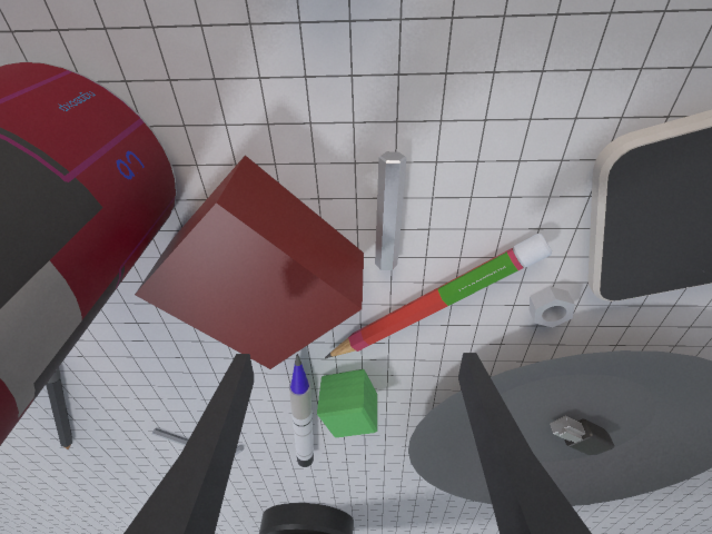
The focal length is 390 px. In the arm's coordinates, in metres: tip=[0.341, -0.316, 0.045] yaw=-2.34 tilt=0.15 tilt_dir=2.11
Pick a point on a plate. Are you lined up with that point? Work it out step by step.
Plate: pixel (599, 392)
Where the gripper would land: (361, 256)
Gap right in the image ≈ 0.133 m
Gap up in the image ≈ -0.090 m
Image right, in the arm's axes = (cos(yaw), sin(yaw)) = (cos(-2.34), sin(-2.34)) = (-0.696, -0.718)
Image up, in the arm's axes = (-sin(yaw), cos(yaw)) = (0.718, -0.696)
Move = gap right * image right + gap up * image up = 0.133 * (-0.696, -0.718) + (-0.090) * (0.718, -0.696) = (-0.157, -0.033) m
Target = tip + move = (0.341, -0.316) + (-0.157, -0.033) = (0.184, -0.349) m
Length of the move = sqrt((-0.157)^2 + (-0.033)^2) = 0.160 m
Lined up (within 0.02 m)? 0.160 >= 0.02, so no
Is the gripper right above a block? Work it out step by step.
Block: pixel (257, 269)
Where the gripper would land: (361, 256)
Gap right in the image ≈ -0.034 m
Gap up in the image ≈ 0.020 m, ignoring height (the point only appears below the landing spot because of the viewpoint)
Image right, in the arm's axes = (cos(yaw), sin(yaw)) = (cos(-2.34), sin(-2.34)) = (-0.696, -0.718)
Image up, in the arm's axes = (-sin(yaw), cos(yaw)) = (0.718, -0.696)
Move = gap right * image right + gap up * image up = -0.034 * (-0.696, -0.718) + 0.020 * (0.718, -0.696) = (0.038, 0.010) m
Target = tip + move = (0.341, -0.316) + (0.038, 0.010) = (0.379, -0.306) m
Length of the move = sqrt(0.038^2 + 0.010^2) = 0.039 m
Lined up (within 0.02 m)? 0.039 >= 0.02, so no
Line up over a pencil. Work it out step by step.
Pencil: pixel (447, 294)
Where the gripper would land: (361, 256)
Gap right in the image ≈ 0.037 m
Gap up in the image ≈ -0.013 m
Image right, in the arm's axes = (cos(yaw), sin(yaw)) = (cos(-2.34), sin(-2.34)) = (-0.696, -0.718)
Image up, in the arm's axes = (-sin(yaw), cos(yaw)) = (0.718, -0.696)
Move = gap right * image right + gap up * image up = 0.037 * (-0.696, -0.718) + (-0.013) * (0.718, -0.696) = (-0.035, -0.018) m
Target = tip + move = (0.341, -0.316) + (-0.035, -0.018) = (0.306, -0.334) m
Length of the move = sqrt((-0.035)^2 + (-0.018)^2) = 0.039 m
Lined up to begin with (within 0.02 m)? 0.039 >= 0.02, so no
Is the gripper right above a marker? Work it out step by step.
Marker: pixel (302, 414)
Where the gripper would land: (361, 256)
Gap right in the image ≈ -0.034 m
Gap up in the image ≈ -0.110 m
Image right, in the arm's axes = (cos(yaw), sin(yaw)) = (cos(-2.34), sin(-2.34)) = (-0.696, -0.718)
Image up, in the arm's axes = (-sin(yaw), cos(yaw)) = (0.718, -0.696)
Move = gap right * image right + gap up * image up = -0.034 * (-0.696, -0.718) + (-0.110) * (0.718, -0.696) = (-0.055, 0.101) m
Target = tip + move = (0.341, -0.316) + (-0.055, 0.101) = (0.286, -0.215) m
Length of the move = sqrt((-0.055)^2 + 0.101^2) = 0.115 m
Lined up (within 0.02 m)? 0.115 >= 0.02, so no
